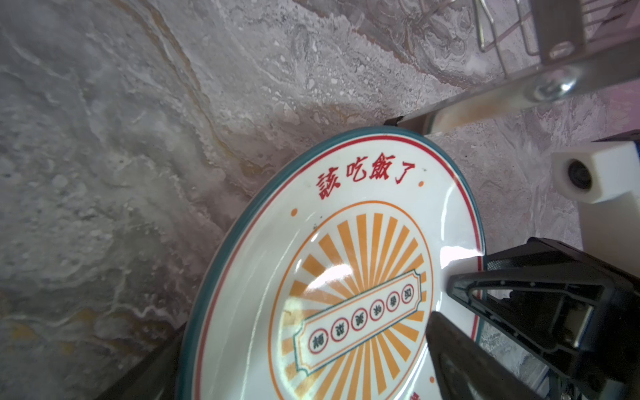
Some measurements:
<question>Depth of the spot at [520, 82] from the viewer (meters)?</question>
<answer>about 0.084 m</answer>
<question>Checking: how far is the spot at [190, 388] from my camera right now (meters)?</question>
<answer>about 0.075 m</answer>
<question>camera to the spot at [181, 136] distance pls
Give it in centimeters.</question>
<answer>about 9.3 cm</answer>
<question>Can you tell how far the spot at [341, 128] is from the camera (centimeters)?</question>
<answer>about 13.3 cm</answer>
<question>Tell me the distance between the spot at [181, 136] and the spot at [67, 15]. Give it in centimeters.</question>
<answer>about 4.8 cm</answer>
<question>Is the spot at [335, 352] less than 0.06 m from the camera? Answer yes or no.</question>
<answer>no</answer>
